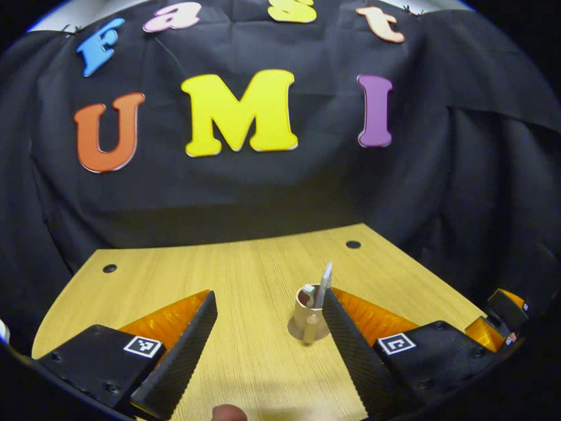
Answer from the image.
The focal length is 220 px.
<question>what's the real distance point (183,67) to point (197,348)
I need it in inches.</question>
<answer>about 18 in</answer>
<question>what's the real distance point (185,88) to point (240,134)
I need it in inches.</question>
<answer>about 6 in</answer>
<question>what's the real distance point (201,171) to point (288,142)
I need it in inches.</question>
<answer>about 8 in</answer>
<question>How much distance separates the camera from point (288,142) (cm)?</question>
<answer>about 43 cm</answer>
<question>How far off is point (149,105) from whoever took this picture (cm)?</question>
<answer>about 31 cm</answer>
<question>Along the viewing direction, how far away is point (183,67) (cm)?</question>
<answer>about 28 cm</answer>
